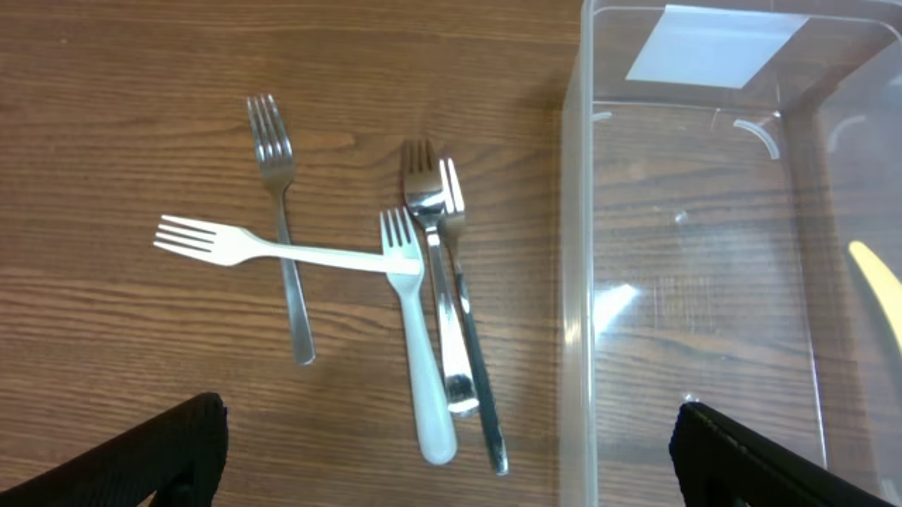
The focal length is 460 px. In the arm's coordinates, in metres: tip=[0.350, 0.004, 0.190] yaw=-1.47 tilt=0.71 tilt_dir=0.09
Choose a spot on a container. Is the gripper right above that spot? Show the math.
Container: at (730, 133)
Going straight down, the gripper lands at: (447, 389)
Offset right in the image ≈ 0.203 m
Offset up in the image ≈ 0.180 m
Image right, in the arm's axes = (cos(yaw), sin(yaw)) = (cos(-1.47), sin(-1.47)) = (0.101, -0.995)
Image up, in the arm's axes = (-sin(yaw), cos(yaw)) = (0.995, 0.101)
Move = offset right · image right + offset up · image up = 0.203 · (0.101, -0.995) + 0.180 · (0.995, 0.101) = (0.200, -0.184) m
Goal = tip + move = (0.350, 0.004) + (0.200, -0.184) = (0.550, -0.180) m
Distance to move = √(0.200² + (-0.184)²) = 0.272 m
Lined up (within 0.02 m)? 0.272 ≥ 0.02, so no
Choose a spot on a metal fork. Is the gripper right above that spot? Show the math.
Metal fork: at (424, 192)
Going straight down, the gripper lands at: (447, 389)
Offset right in the image ≈ -0.016 m
Offset up in the image ≈ 0.127 m
Image right, in the arm's axes = (cos(yaw), sin(yaw)) = (cos(-1.47), sin(-1.47)) = (0.101, -0.995)
Image up, in the arm's axes = (-sin(yaw), cos(yaw)) = (0.995, 0.101)
Move = offset right · image right + offset up · image up = -0.016 · (0.101, -0.995) + 0.127 · (0.995, 0.101) = (0.125, 0.029) m
Goal = tip + move = (0.350, 0.004) + (0.125, 0.029) = (0.475, 0.033) m
Distance to move = √(0.125² + 0.029²) = 0.128 m
Lined up (within 0.02 m)? 0.128 ≥ 0.02, so no
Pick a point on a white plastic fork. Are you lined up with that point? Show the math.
White plastic fork: at (217, 244)
Going straight down, the gripper lands at: (447, 389)
Offset right in the image ≈ -0.155 m
Offset up in the image ≈ 0.092 m
Image right, in the arm's axes = (cos(yaw), sin(yaw)) = (cos(-1.47), sin(-1.47)) = (0.101, -0.995)
Image up, in the arm's axes = (-sin(yaw), cos(yaw)) = (0.995, 0.101)
Move = offset right · image right + offset up · image up = -0.155 · (0.101, -0.995) + 0.092 · (0.995, 0.101) = (0.076, 0.164) m
Goal = tip + move = (0.350, 0.004) + (0.076, 0.164) = (0.426, 0.168) m
Distance to move = √(0.076² + 0.164²) = 0.181 m
Lined up (within 0.02 m)? 0.181 ≥ 0.02, so no
